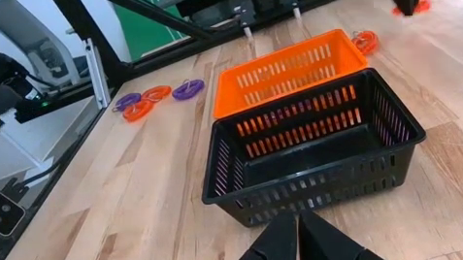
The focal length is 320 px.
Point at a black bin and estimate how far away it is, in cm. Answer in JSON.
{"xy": [309, 151], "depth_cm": 30.4}
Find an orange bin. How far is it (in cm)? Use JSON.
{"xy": [321, 59], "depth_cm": 37.7}
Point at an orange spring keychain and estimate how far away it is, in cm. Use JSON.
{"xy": [136, 112], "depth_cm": 53.6}
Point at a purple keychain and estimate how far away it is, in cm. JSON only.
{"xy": [190, 88], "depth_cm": 53.0}
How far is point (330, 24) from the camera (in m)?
0.54
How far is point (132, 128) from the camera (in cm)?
49.8
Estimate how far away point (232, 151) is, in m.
0.30
